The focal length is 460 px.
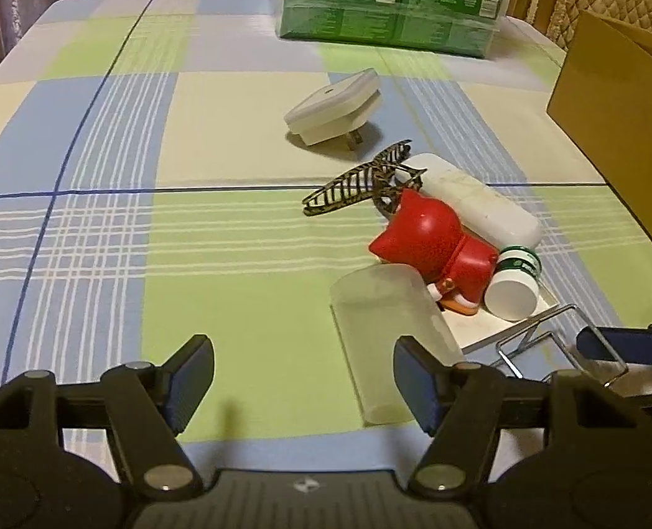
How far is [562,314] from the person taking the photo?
267 mm

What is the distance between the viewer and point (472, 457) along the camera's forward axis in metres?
0.068

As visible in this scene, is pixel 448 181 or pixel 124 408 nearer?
pixel 124 408

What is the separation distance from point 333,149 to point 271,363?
18.8 cm

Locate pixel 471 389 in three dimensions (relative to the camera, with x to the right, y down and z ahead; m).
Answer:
(0.030, 0.026, 0.091)

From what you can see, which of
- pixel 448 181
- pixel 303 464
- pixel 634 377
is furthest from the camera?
pixel 448 181

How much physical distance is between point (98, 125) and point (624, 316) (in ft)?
1.383

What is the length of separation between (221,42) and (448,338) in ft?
1.311

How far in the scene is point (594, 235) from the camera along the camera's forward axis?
12.83 inches

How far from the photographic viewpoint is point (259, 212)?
292mm

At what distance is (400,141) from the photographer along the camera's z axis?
37.0 cm

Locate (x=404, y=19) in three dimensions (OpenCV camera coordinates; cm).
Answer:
(9.2, -27.9, 47.4)

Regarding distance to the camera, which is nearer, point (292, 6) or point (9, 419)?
point (9, 419)

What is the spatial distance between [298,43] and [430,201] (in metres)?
0.315

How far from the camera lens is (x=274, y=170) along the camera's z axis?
32.2 centimetres

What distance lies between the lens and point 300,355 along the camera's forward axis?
228 mm

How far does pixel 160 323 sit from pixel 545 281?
239mm

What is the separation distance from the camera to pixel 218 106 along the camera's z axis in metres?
0.368

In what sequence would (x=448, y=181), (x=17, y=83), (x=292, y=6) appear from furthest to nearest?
(x=292, y=6)
(x=17, y=83)
(x=448, y=181)

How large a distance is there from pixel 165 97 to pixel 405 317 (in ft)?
0.933

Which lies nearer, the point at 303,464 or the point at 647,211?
the point at 303,464

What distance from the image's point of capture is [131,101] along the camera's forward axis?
0.359 metres

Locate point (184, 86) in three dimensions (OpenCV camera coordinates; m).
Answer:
(-0.127, -0.160, 0.383)
